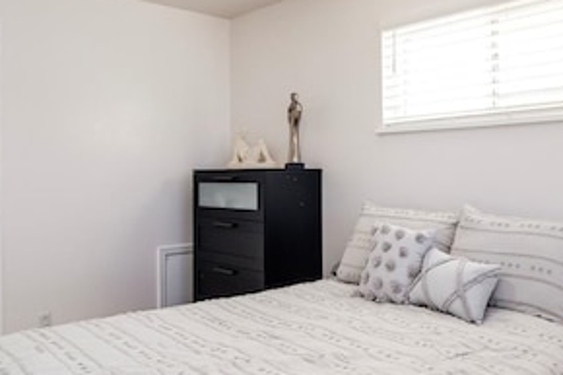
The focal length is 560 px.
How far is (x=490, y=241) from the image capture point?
240cm

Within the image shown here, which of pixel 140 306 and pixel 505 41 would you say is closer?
pixel 505 41

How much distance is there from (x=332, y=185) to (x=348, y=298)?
1.17 metres

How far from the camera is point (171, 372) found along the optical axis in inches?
66.4

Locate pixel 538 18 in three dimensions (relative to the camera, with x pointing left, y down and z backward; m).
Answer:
(-1.23, -0.81, -2.58)

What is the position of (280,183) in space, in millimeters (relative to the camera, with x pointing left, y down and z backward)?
(-2, -29, -3469)

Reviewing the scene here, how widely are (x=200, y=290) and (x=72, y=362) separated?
2.14 meters

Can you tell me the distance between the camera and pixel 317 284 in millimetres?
2950

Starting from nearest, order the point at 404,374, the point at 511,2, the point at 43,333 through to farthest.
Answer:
1. the point at 404,374
2. the point at 43,333
3. the point at 511,2

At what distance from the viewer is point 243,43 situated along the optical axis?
4425 millimetres

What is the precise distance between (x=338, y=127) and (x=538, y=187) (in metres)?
1.39

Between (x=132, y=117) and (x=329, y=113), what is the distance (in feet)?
4.67

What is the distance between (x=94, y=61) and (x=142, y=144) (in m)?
0.66

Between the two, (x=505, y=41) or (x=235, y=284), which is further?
(x=235, y=284)

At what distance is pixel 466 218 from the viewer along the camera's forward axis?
8.57 feet

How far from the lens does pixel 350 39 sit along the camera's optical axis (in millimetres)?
3521

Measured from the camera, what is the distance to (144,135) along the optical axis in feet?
13.5

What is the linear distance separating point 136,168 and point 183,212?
503 mm

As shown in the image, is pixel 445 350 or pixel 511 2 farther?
pixel 511 2

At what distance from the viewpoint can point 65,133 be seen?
3.76 metres

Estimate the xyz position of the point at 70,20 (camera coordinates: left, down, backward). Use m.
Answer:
(1.39, -1.11, -3.77)

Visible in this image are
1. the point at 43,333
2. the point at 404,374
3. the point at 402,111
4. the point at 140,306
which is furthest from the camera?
the point at 140,306

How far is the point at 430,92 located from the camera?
3.09m
